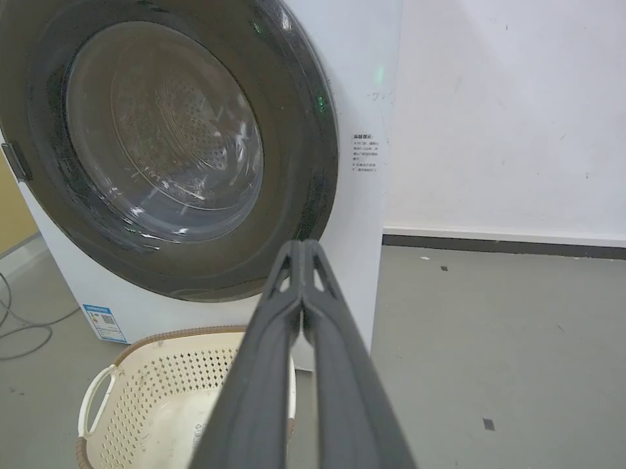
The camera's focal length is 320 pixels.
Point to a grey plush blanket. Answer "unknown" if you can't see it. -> unknown
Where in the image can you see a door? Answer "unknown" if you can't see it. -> (298, 215)
